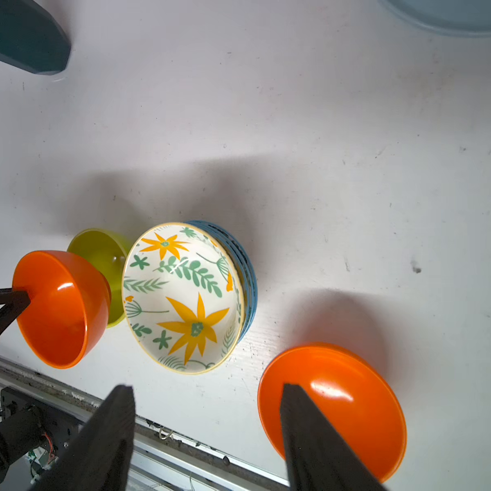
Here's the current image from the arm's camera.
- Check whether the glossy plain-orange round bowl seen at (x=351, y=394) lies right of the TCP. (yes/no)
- Yes.
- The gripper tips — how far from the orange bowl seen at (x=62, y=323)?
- 256 mm.
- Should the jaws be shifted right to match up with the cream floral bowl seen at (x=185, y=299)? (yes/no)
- No.
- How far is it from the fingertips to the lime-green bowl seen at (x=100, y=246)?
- 298 mm.
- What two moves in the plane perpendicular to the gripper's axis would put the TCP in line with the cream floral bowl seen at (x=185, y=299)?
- 23 mm left, 87 mm down.
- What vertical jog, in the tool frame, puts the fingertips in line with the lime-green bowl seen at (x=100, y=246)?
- 74 mm down.
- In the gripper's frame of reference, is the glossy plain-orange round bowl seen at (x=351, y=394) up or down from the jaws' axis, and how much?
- 137 mm down.
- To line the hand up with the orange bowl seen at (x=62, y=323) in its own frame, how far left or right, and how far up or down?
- 156 mm left, 116 mm down.
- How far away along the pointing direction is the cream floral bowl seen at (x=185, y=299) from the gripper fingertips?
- 168 mm.
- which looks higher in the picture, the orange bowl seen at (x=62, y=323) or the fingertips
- The orange bowl seen at (x=62, y=323).
